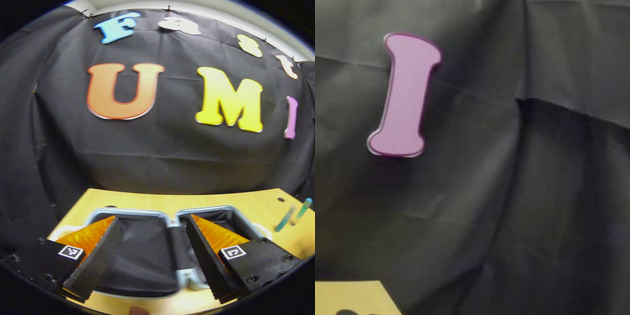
Any idea how far the spot at pixel 549,102 is from the spot at pixel 475,187 in centimetres? Use a full sentence.

distance from the spot at pixel 549,102 to the spot at pixel 475,187 is roughly 38.1 cm

Any idea how far the spot at pixel 530,38 is from the spot at pixel 502,120 in centimetres? Use a full sentence.

distance from the spot at pixel 530,38 to the spot at pixel 502,120 is roughly 34.8 cm

Any idea how far the spot at pixel 503,303 is from the spot at pixel 552,140 in centimetres? Use a full sentence.

distance from the spot at pixel 503,303 to the spot at pixel 552,140 is roughly 59.1 cm

Where along the depth axis is the spot at pixel 502,120, counting from the camera in centimetres? Use a full sentence.

Measured from the camera, the spot at pixel 502,120 is 97.2 cm away.

How far does the spot at pixel 549,102 lie from the point of view of this shot in centimetres? Use a full sentence.

The z-distance from the camera to the spot at pixel 549,102 is 98.4 cm.

If I'm looking through this camera, how far away is the spot at pixel 475,187 in centimetres? Use a full sentence.

The spot at pixel 475,187 lies at roughly 93.4 cm from the camera.

When you look at this picture and think about how far things are from the camera, which would you say is nearer, the spot at pixel 405,133 or the spot at pixel 503,303? Use a full sentence.

Of the spot at pixel 405,133 and the spot at pixel 503,303, nearest the camera position is the spot at pixel 405,133.

